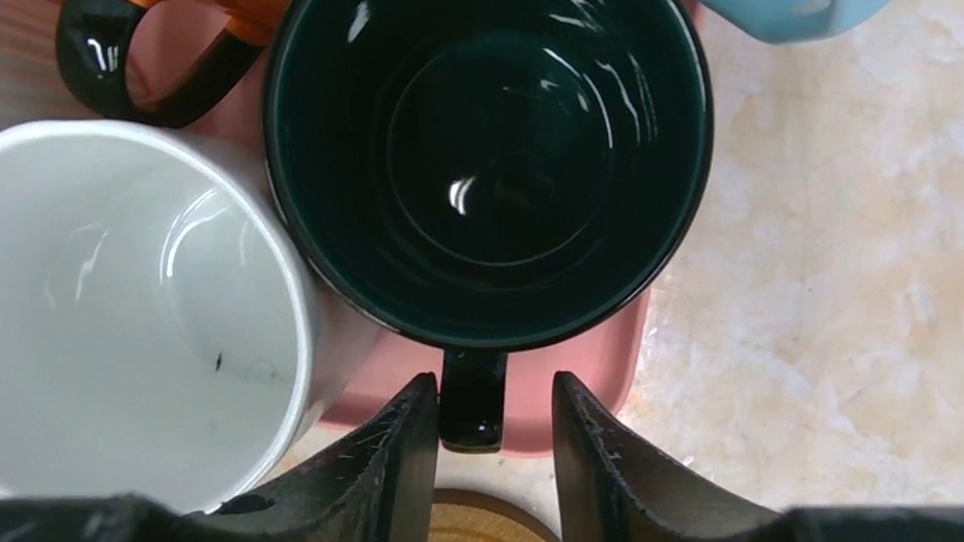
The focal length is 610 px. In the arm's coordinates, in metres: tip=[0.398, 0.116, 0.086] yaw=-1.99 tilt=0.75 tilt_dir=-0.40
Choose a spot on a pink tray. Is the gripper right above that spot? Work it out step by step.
Pink tray: pixel (175, 33)
Going straight down, the gripper lands at: (495, 383)
Offset right in the picture ≈ -0.106 m
Offset up in the picture ≈ 0.101 m
Picture right, in the arm's axes = (cos(yaw), sin(yaw)) = (cos(-1.99), sin(-1.99)) = (-0.407, -0.913)
Picture up, in the arm's axes = (-sin(yaw), cos(yaw)) = (0.913, -0.407)
Move = offset right · picture right + offset up · picture up = -0.106 · (-0.407, -0.913) + 0.101 · (0.913, -0.407) = (0.135, 0.056) m
Target = tip + move = (0.398, 0.116) + (0.135, 0.056) = (0.533, 0.172) m
Length of the move = √(0.135² + 0.056²) = 0.146 m
Lined up (within 0.02 m)? 0.146 ≥ 0.02, so no
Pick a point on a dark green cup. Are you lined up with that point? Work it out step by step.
Dark green cup: pixel (487, 117)
Going straight down, the gripper lands at: (495, 383)
Offset right in the picture ≈ -0.002 m
Offset up in the picture ≈ 0.066 m
Picture right, in the arm's axes = (cos(yaw), sin(yaw)) = (cos(-1.99), sin(-1.99)) = (-0.407, -0.913)
Picture up, in the arm's axes = (-sin(yaw), cos(yaw)) = (0.913, -0.407)
Move = offset right · picture right + offset up · picture up = -0.002 · (-0.407, -0.913) + 0.066 · (0.913, -0.407) = (0.061, -0.025) m
Target = tip + move = (0.398, 0.116) + (0.061, -0.025) = (0.459, 0.091) m
Length of the move = √(0.061² + (-0.025)²) = 0.066 m
Lined up (within 0.02 m)? 0.066 ≥ 0.02, so no
